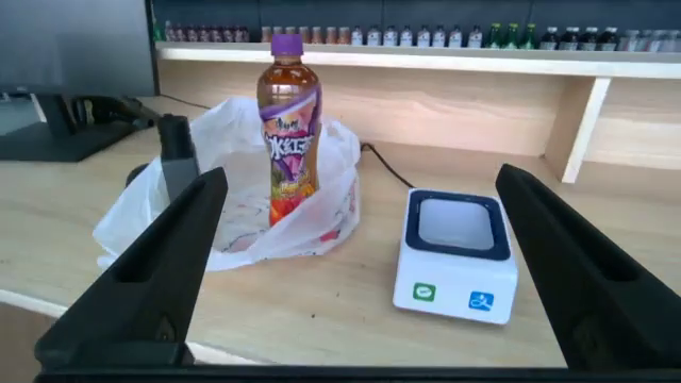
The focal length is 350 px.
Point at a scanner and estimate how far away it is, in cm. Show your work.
Pixel: (455, 255)
Edge pixels: (401, 246), (516, 264)
Apparent size = sqrt((516 - 401)^2 + (264 - 246)^2) = 116 px
Real size: about 9.3 cm
Distance from the camera = focal length * real size / apparent size = 350 * 9.3 / 116 = 28.1 cm
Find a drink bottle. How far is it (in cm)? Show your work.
Pixel: (289, 117)
Edge pixels: (263, 130), (320, 130)
Apparent size = 320 - 263 = 57 px
Real size: about 5.7 cm
Distance from the camera = focal length * real size / apparent size = 350 * 5.7 / 57 = 35.0 cm
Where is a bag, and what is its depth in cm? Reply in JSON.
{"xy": [245, 202], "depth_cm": 47.3}
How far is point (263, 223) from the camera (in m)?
0.425
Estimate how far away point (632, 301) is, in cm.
7.0
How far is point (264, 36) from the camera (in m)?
1.969
